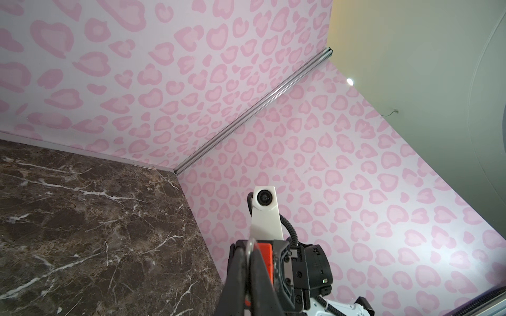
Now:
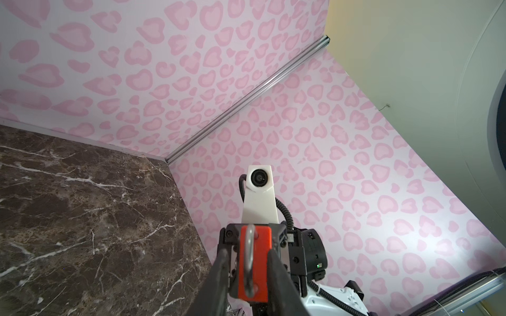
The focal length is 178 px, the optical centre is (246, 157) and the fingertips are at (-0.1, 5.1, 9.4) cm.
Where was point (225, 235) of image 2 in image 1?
[234, 250]
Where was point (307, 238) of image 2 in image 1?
[312, 254]
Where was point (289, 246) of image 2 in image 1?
[292, 261]
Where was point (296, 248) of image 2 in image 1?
[300, 263]
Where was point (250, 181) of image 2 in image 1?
[256, 200]
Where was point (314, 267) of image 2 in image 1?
[319, 282]
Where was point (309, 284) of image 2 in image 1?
[316, 299]
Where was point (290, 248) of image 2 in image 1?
[293, 263]
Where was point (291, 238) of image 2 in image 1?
[295, 253]
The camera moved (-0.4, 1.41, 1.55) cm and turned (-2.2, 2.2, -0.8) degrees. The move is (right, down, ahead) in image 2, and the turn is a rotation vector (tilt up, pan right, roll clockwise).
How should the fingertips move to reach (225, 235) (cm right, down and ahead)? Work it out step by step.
Match in image 1: (234, 250)
Lens distortion: small
Corrected for the turn = (234, 250) rotated by (2.2, -2.2, 0.8) degrees = (226, 242)
Parallax in y = 242 - 235 = 7 px, too small to triangulate
Estimated depth: about 21.9 cm
Right of the camera: about -2.5 cm
Down from the camera: about 8.9 cm
From the fingertips = (right, down, depth) - fingertips = (-2.5, 8.9, 21.9) - (-0.1, 5.1, 9.4) = (-2.4, 3.8, 12.5) cm
Between the fingers? no
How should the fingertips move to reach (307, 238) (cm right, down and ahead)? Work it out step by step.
Match in image 1: (312, 254)
Lens distortion: small
Corrected for the turn = (312, 254) rotated by (2.2, -2.2, 0.8) degrees = (302, 245)
Parallax in y = 245 - 238 = 7 px, too small to triangulate
Estimated depth: about 28.3 cm
Right of the camera: about 9.8 cm
Down from the camera: about 12.1 cm
From the fingertips = (right, down, depth) - fingertips = (9.8, 12.1, 28.3) - (-0.1, 5.1, 9.4) = (9.9, 7.0, 18.9) cm
Between the fingers? no
